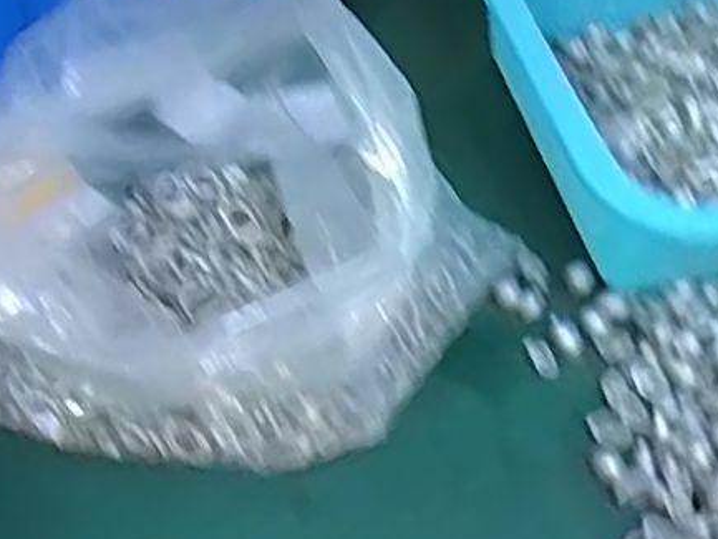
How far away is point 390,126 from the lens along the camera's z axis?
27.7 cm

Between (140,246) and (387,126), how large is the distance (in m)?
0.109

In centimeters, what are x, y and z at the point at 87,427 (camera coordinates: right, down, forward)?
(-8.7, 5.0, 31.3)

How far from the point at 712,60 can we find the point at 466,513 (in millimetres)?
237

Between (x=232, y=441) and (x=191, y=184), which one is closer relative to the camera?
(x=232, y=441)

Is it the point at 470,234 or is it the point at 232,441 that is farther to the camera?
the point at 470,234

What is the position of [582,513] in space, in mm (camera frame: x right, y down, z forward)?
(69, 76, 316)

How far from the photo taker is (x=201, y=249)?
339 mm

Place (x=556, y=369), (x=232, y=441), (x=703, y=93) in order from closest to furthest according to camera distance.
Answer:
(x=232, y=441) < (x=556, y=369) < (x=703, y=93)

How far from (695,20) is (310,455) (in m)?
0.262

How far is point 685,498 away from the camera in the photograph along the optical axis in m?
0.317

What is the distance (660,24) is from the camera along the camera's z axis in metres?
0.445

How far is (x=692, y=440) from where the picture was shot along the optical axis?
12.88 inches

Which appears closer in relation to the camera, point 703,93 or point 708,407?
point 708,407

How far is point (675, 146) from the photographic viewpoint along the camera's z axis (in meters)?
0.402

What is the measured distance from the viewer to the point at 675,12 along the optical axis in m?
0.446

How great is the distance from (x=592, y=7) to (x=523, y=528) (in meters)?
0.227

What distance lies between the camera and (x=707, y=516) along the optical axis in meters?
0.313

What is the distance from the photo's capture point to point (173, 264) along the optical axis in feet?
1.085

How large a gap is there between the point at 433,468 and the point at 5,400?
140 mm

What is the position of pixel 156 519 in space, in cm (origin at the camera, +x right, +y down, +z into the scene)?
(-6.4, 7.9, 31.2)

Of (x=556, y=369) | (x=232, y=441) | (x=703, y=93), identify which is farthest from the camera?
(x=703, y=93)

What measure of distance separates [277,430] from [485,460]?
6.8 centimetres
